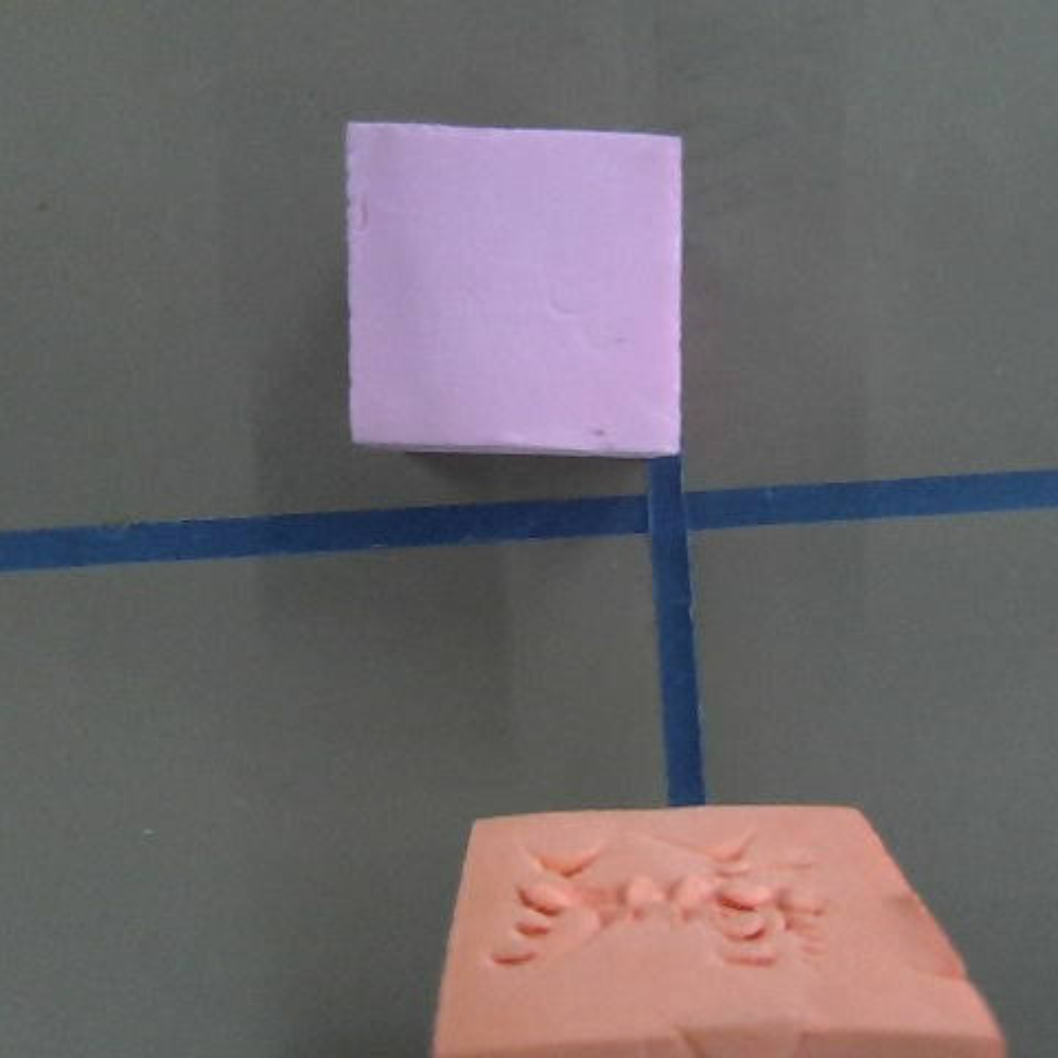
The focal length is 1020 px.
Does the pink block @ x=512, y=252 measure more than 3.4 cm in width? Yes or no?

yes

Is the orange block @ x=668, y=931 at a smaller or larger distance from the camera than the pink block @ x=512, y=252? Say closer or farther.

closer

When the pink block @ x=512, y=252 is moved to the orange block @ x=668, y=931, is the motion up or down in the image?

down

